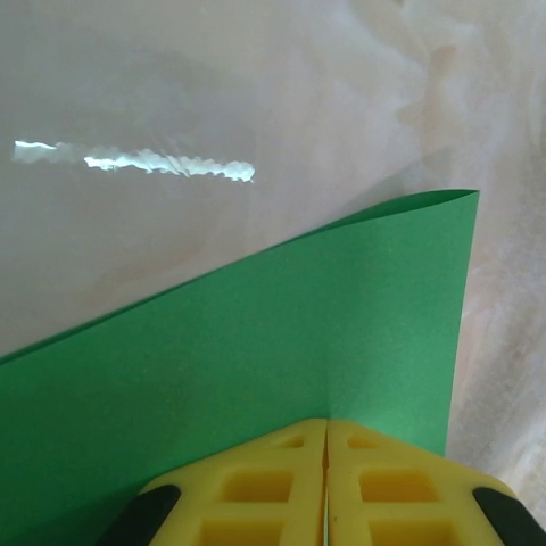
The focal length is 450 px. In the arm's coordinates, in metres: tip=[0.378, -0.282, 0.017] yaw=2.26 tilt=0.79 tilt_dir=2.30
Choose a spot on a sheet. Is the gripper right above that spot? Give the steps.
Sheet: pixel (263, 330)
Where the gripper would land: (325, 439)
Error right in the picture ≈ -0.014 m
Error up in the picture ≈ 0.033 m
Picture right, in the arm's axes = (cos(yaw), sin(yaw)) = (cos(2.26), sin(2.26)) = (-0.636, 0.772)
Picture up, in the arm's axes = (-sin(yaw), cos(yaw)) = (-0.772, -0.636)
Move = error right * picture right + error up * picture up = -0.014 * (-0.636, 0.772) + 0.033 * (-0.772, -0.636) = (-0.017, -0.032) m
Goal = tip + move = (0.378, -0.282) + (-0.017, -0.032) = (0.361, -0.314) m
Distance to move = sqrt((-0.017)^2 + (-0.032)^2) = 0.036 m
Lined up (within 0.02 m)? 0.036 >= 0.02, so no
